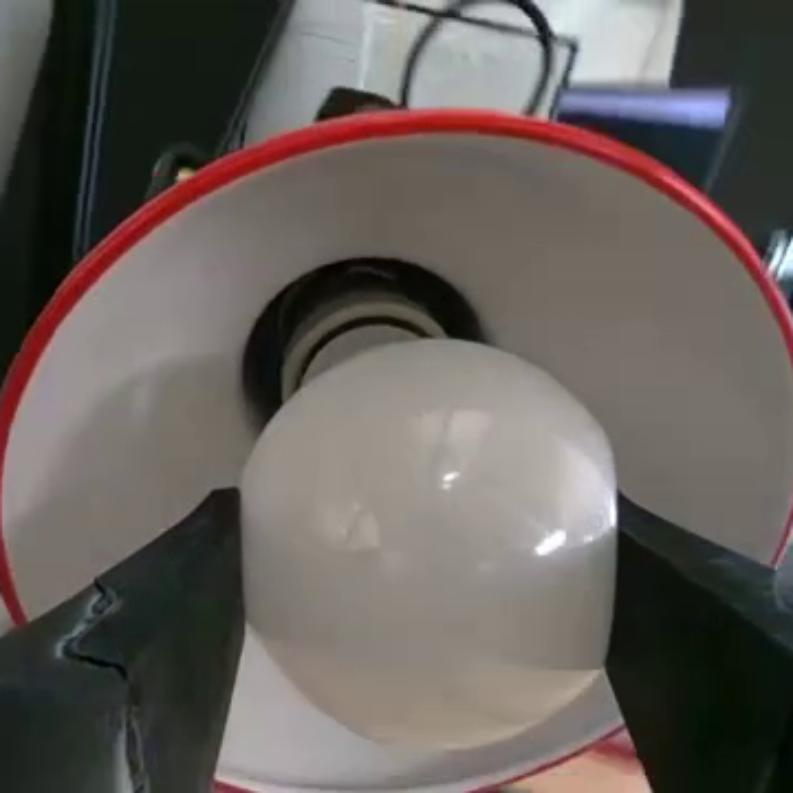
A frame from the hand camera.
<question>If the robot collected items in top-down order as shown in the photo, which of the socket or the white lightbulb would be collected later?</question>
<answer>the white lightbulb</answer>
<question>If the gripper traveled in a straight line from the camera to each object, which trip would be shorter, the white lightbulb or the socket?</question>
<answer>the white lightbulb</answer>
<question>Does reaching the socket with the camera take a longer move than reaching the white lightbulb?</question>
<answer>yes</answer>
<question>If the robot must leave behind whichever item appears nearer the top of the photo, which of the socket or the white lightbulb does it take?</question>
<answer>the white lightbulb</answer>
